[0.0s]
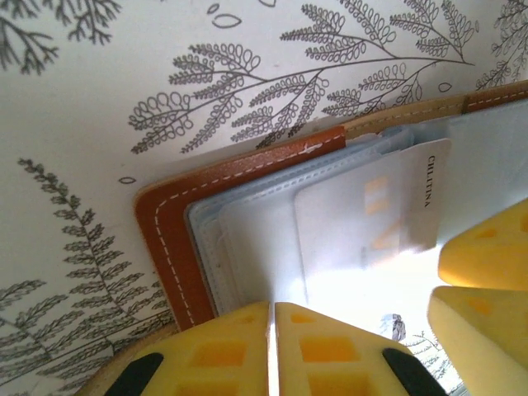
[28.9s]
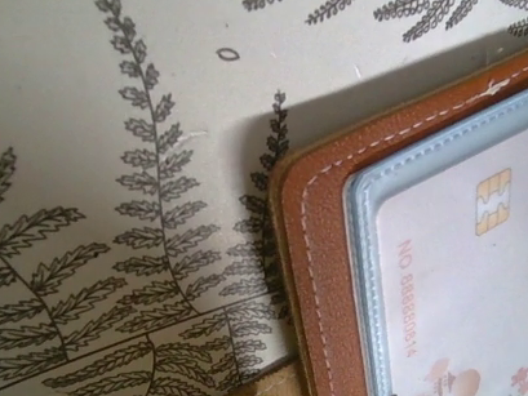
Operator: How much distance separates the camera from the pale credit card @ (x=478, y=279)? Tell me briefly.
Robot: About 3.9 inches.
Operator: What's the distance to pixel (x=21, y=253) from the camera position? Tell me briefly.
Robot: Around 2.5 inches.
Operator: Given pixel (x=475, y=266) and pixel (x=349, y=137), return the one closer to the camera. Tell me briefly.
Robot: Pixel (x=349, y=137) is nearer the lens.
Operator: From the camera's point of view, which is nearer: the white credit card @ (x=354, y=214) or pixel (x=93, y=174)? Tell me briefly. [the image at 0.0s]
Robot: Should be pixel (x=93, y=174).
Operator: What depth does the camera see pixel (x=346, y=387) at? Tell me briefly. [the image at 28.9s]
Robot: About 3.6 inches from the camera.
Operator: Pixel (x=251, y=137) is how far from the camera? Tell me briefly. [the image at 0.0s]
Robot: Looks like 3.1 inches.
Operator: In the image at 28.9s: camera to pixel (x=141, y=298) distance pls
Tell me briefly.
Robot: Close to 2.9 inches.
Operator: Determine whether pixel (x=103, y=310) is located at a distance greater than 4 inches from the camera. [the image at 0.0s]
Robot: nope
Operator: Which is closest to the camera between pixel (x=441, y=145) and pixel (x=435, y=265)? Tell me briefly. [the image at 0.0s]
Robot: That would be pixel (x=441, y=145).
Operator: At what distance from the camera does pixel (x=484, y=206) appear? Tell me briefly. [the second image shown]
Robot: Looks like 3.7 inches.
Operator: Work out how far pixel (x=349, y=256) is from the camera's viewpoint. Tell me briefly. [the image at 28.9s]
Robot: Roughly 3.2 inches from the viewpoint.
